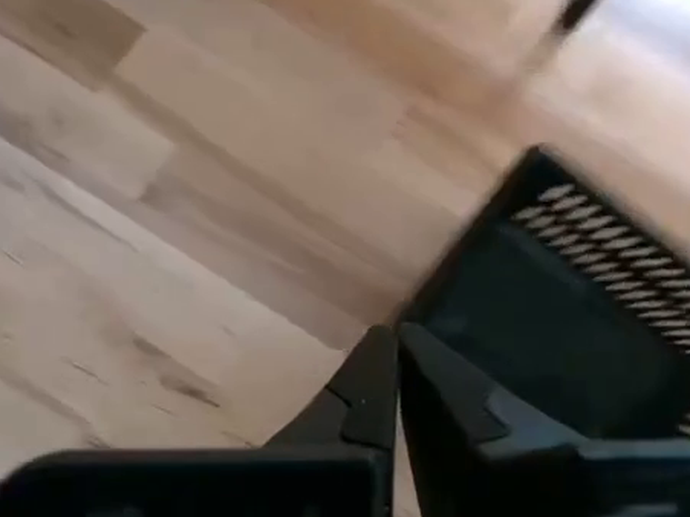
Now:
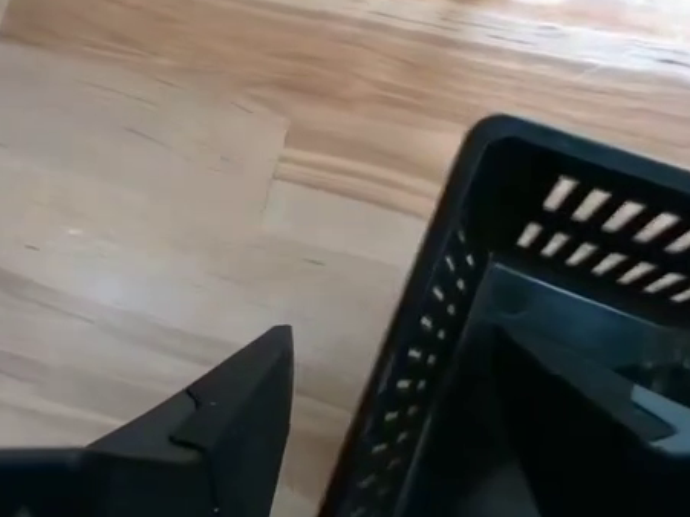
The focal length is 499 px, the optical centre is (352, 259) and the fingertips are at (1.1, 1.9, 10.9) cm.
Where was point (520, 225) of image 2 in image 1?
[521, 206]
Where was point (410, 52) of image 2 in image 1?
[493, 87]
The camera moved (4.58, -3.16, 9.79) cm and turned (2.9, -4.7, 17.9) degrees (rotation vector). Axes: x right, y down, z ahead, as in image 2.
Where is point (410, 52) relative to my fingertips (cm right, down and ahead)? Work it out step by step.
Match in image 1: (493, 87)
Lens distortion: small
Without the rotation = (493, 87) rotated by (-2.9, 4.7, -17.9) degrees = (478, 70)
Parallax in x = 478 - 410 = 68 px
Pixels from centre = 478 - 352 = 126 px
Depth = (focal length · move right - pixels from centre · move ahead) / parallax = (499 · 4.58 - 126 · 9.79) / 68 = (2285.42 - 1233.54) / 68 = 1051.88 / 68 = 15.5 cm
Right of the camera = (x - centre x) · depth / focal length = (410 - 352) · 15.5 / 499 = 1.8 cm
Down from the camera = (y - centre y) · depth / focal length = (52 - 259) · 15.5 / 499 = -6.4 cm
Offset = (right, down, depth) - fingertips = (1.8, -6.4, 15.5) - (1.1, 1.9, 10.9) = (0.7, -8.3, 4.6) cm
Between the fingers? no
